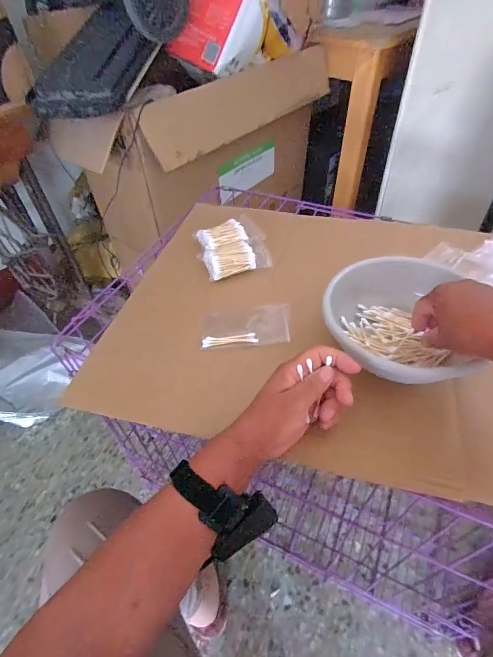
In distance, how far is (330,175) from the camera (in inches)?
56.06

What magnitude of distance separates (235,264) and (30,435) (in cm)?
86.0

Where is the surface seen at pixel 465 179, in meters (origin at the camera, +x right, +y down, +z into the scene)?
(0.643, -0.437, 1.050)

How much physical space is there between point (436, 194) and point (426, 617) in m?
1.105

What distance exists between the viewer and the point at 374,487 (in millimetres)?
901

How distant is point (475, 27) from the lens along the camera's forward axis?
0.852m

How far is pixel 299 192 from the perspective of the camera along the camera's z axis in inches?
57.06

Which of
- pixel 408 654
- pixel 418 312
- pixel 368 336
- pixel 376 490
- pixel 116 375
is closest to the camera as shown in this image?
pixel 418 312

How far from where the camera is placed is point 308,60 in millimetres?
1111

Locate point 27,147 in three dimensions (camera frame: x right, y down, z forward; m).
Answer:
(-0.536, -0.444, 0.875)

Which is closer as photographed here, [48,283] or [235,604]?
[235,604]

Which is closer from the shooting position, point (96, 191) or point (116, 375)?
point (116, 375)

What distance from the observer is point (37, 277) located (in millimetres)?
1103

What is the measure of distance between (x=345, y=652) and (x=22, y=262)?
1.247 metres

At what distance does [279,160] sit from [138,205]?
1.889 feet

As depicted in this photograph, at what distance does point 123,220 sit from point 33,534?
0.818 metres

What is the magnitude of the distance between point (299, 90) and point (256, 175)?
28.7 centimetres

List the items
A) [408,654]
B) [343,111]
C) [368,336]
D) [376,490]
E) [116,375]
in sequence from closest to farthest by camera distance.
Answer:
[368,336] < [116,375] < [408,654] < [376,490] < [343,111]

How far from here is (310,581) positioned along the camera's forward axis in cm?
78.6

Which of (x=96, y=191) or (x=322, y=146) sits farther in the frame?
(x=322, y=146)

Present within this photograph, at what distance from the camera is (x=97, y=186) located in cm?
111.4

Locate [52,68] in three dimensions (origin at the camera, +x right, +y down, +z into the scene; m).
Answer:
(-0.390, -0.524, 0.721)

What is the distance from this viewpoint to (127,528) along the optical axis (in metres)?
0.318
